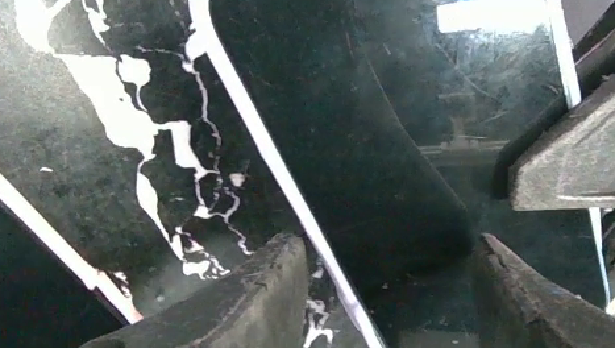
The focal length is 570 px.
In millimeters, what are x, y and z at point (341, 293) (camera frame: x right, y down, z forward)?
(9, 30, 144)

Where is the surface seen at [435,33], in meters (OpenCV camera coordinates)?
(0.028, -0.030, 0.121)

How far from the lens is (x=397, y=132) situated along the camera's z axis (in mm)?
130

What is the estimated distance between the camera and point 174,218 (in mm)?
165

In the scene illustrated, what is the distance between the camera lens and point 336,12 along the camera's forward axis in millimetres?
116

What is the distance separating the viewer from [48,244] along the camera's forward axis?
0.14m

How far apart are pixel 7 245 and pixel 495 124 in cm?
11.2

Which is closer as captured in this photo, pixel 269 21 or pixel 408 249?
pixel 269 21

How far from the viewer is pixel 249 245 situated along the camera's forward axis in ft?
0.60

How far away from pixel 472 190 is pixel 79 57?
0.10 metres

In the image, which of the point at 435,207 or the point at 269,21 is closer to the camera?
the point at 269,21

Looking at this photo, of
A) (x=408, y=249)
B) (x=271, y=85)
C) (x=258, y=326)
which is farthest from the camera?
(x=408, y=249)

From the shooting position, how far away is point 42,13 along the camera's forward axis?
0.440 ft

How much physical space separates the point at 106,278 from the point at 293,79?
0.07m

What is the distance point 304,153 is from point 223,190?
51 mm

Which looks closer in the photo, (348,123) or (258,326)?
(258,326)

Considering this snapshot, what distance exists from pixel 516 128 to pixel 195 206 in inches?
3.60

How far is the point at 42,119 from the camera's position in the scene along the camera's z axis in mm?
139

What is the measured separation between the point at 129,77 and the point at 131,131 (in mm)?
14

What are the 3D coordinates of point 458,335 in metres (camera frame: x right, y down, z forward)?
(0.043, 0.046, 0.158)

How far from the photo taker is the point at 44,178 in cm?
14.3

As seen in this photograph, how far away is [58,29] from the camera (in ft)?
0.45

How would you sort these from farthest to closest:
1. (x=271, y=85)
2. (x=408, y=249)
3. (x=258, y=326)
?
(x=408, y=249), (x=271, y=85), (x=258, y=326)
